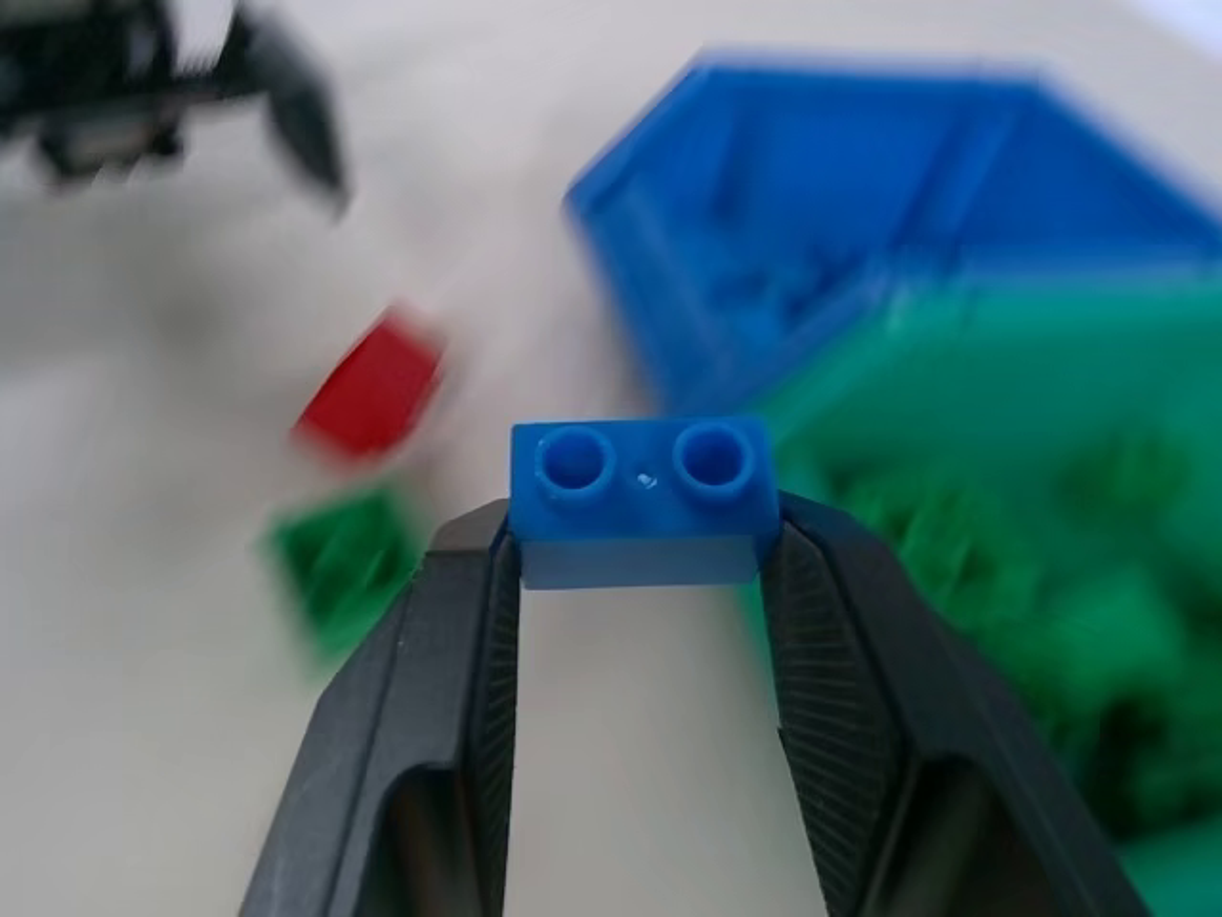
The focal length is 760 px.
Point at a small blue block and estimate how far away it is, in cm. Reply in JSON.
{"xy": [642, 503], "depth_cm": 9.0}
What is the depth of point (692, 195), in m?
0.257
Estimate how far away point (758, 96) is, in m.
0.238
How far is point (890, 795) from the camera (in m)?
0.059
